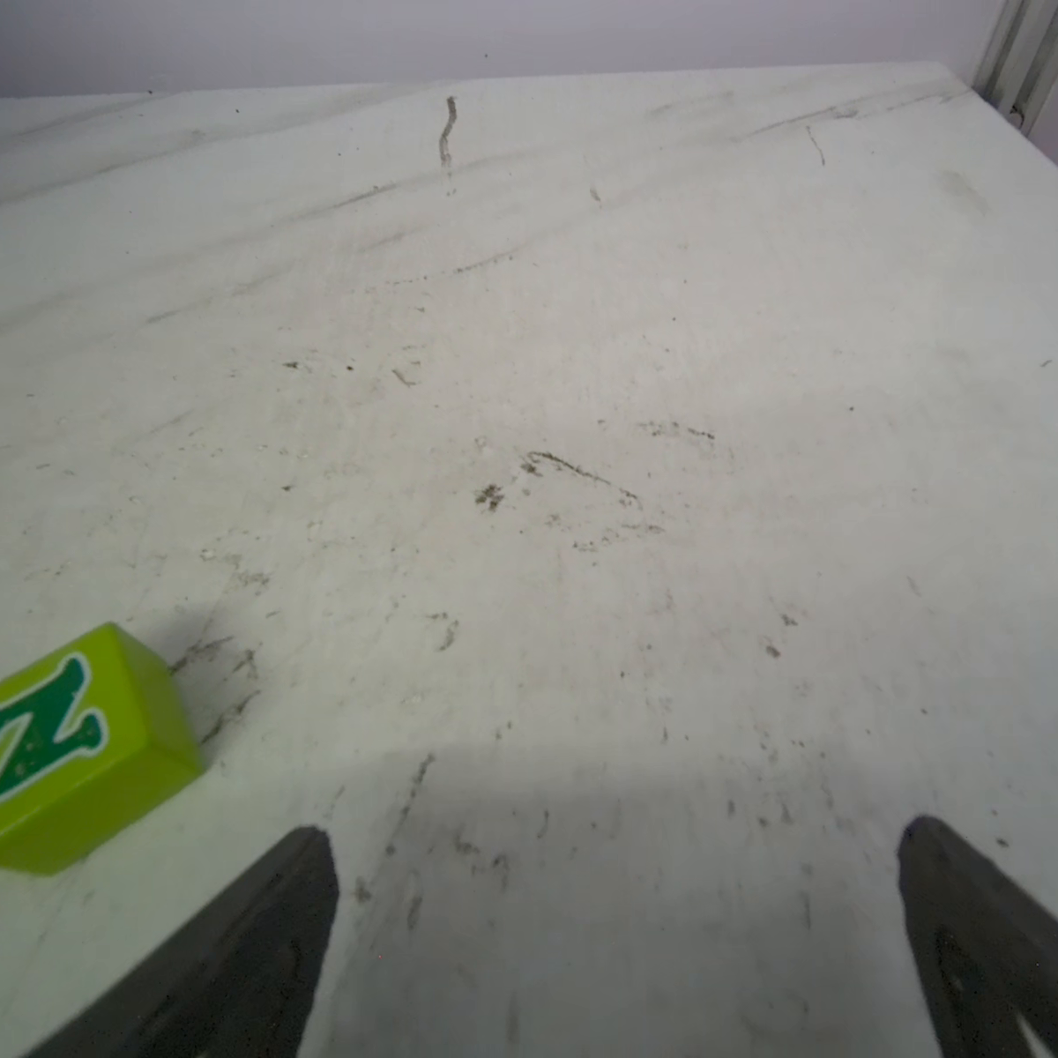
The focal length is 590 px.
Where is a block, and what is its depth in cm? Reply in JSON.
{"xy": [74, 747], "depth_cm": 10.3}
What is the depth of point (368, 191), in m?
0.253
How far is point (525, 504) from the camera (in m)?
0.159
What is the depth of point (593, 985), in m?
0.101
